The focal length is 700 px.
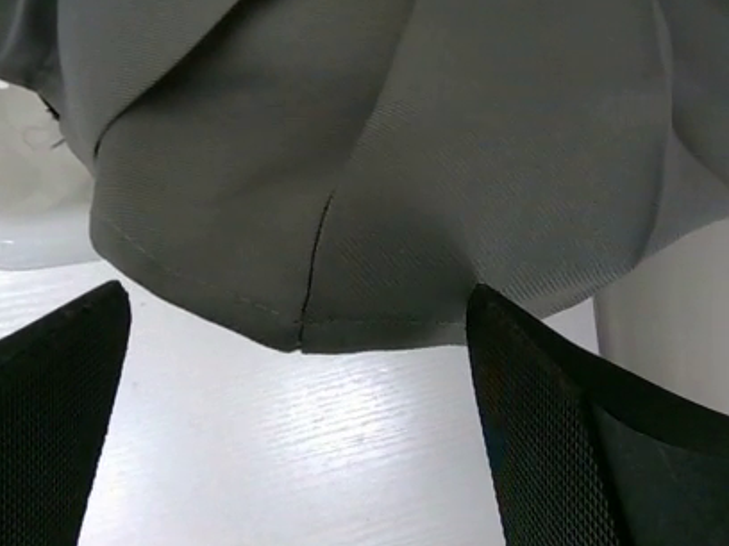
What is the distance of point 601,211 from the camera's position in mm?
150

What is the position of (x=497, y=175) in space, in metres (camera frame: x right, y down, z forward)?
(0.027, -0.020, 0.145)

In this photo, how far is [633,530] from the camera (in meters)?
0.073

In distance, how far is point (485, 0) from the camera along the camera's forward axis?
0.177 meters

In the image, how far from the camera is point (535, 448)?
104 mm

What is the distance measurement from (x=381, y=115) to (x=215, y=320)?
55 millimetres

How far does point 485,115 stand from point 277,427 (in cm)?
20.3

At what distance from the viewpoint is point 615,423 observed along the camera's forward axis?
79 millimetres

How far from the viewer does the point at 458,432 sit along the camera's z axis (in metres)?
0.335

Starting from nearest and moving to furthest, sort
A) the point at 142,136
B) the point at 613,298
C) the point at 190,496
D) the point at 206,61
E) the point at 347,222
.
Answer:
1. the point at 347,222
2. the point at 142,136
3. the point at 206,61
4. the point at 190,496
5. the point at 613,298

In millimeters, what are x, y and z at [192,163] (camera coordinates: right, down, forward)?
(-41, -26, 163)

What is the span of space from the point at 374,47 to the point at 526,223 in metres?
0.083

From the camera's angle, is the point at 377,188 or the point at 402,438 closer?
the point at 377,188

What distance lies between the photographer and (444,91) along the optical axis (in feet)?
0.499

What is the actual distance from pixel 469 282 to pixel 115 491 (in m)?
0.220

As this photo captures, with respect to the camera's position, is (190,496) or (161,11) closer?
(161,11)

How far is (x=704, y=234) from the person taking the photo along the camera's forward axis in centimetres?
30.5

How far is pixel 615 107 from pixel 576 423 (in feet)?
0.288

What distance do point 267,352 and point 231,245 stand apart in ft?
0.543

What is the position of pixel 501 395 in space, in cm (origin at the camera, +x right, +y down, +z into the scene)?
(2.3, 2.0, 12.2)

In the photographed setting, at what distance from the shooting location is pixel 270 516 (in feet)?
1.053

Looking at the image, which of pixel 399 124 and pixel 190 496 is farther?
pixel 190 496

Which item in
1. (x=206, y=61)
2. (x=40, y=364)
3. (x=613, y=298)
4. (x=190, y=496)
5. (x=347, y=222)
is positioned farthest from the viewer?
(x=613, y=298)
